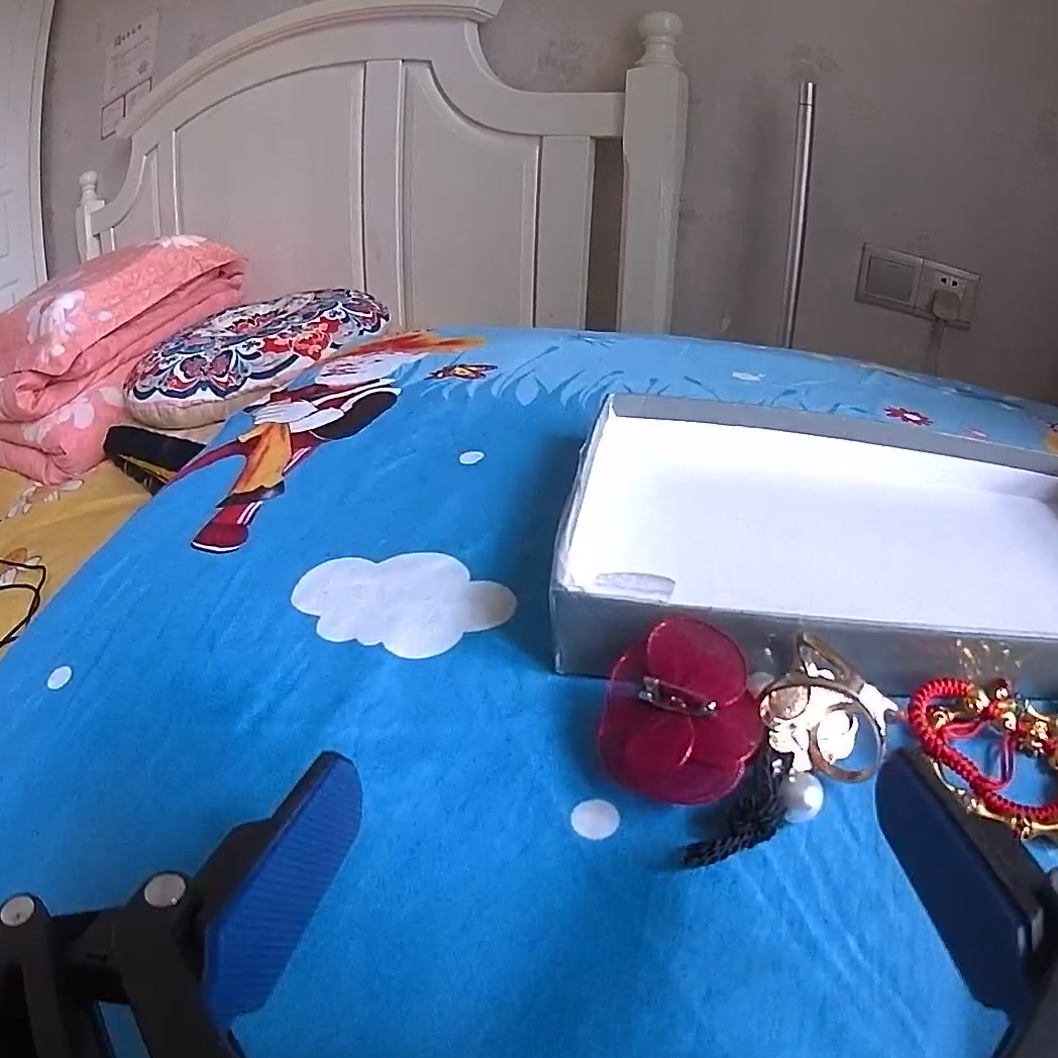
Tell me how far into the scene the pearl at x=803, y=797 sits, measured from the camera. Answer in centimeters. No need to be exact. About 15 centimeters
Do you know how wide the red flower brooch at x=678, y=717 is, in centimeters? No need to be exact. About 4 centimeters
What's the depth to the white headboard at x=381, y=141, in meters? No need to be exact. About 0.76 meters
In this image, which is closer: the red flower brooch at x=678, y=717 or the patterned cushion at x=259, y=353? The red flower brooch
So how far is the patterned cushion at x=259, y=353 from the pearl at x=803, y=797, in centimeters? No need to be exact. About 69 centimeters
